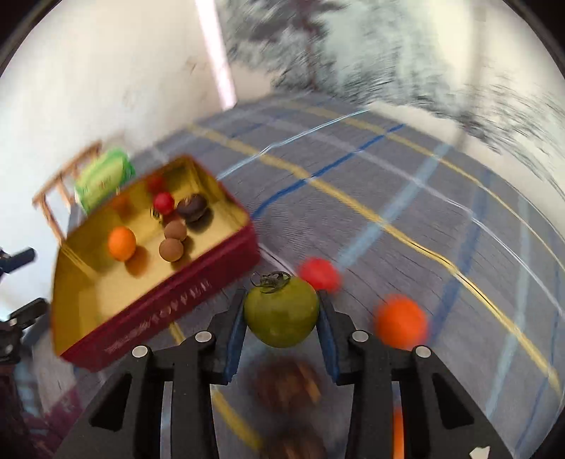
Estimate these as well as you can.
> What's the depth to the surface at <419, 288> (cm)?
That's 16.0 cm.
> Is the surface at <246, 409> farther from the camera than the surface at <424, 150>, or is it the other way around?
Looks like the surface at <424, 150>.
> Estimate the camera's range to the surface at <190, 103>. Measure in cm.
Depth: 85.0 cm.
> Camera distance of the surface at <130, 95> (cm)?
I'd say 62.4 cm.
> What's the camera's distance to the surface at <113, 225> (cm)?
Roughly 23.9 cm.
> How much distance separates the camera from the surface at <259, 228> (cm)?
Estimated at 22.1 cm.
